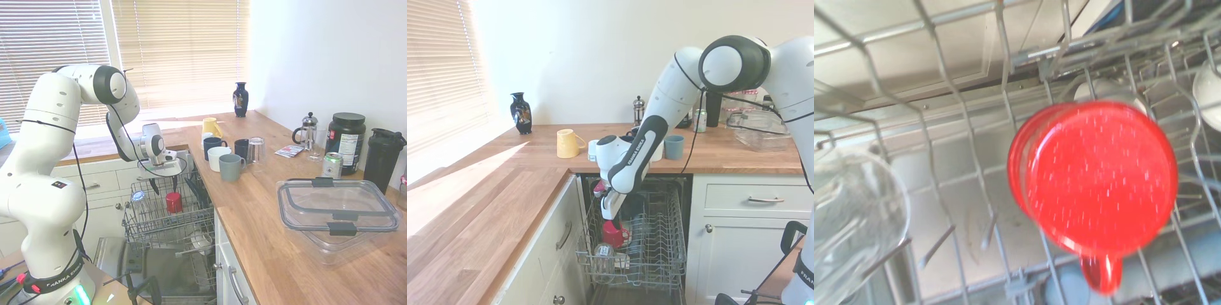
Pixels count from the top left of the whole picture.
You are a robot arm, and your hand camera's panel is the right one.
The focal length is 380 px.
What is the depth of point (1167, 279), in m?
0.28
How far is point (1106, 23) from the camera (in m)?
0.48
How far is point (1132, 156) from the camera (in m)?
0.19
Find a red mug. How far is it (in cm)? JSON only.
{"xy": [1100, 181], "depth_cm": 19.2}
